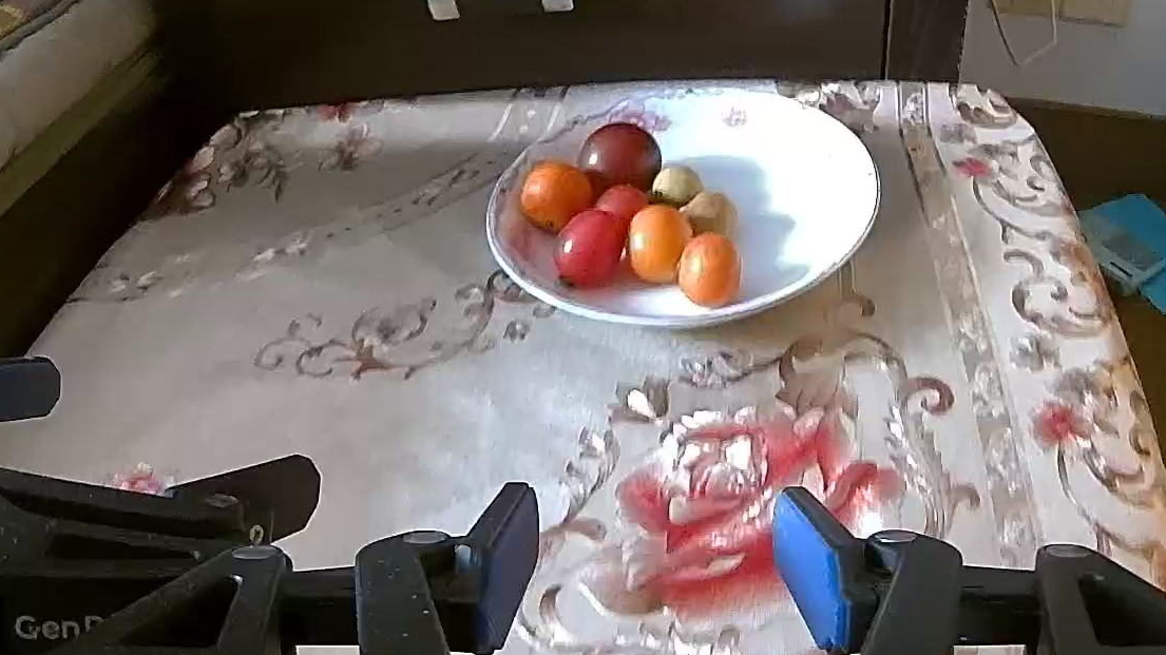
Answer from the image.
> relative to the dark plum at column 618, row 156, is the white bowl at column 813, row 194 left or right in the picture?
Right.
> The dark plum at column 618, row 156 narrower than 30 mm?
No.
